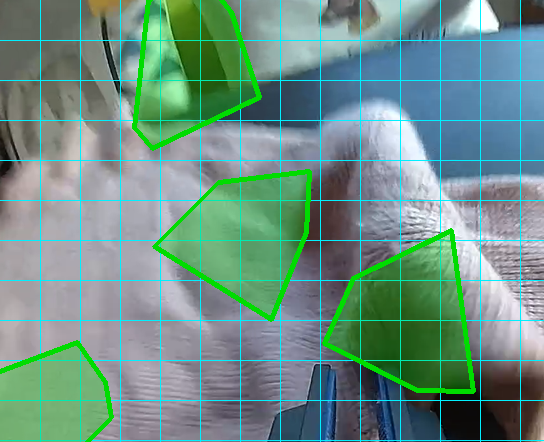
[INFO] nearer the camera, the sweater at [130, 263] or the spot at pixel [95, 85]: sweater at [130, 263]
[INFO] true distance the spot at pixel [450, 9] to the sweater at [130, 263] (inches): 25.7
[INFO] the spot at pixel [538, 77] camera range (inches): 9.1
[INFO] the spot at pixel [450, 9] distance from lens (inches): 22.7
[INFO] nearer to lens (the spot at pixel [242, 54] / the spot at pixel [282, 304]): spot at pixel [282, 304]
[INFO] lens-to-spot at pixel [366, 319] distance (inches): 4.4
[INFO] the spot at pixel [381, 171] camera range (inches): 5.5
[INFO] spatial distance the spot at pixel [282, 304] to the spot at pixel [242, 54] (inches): 23.6
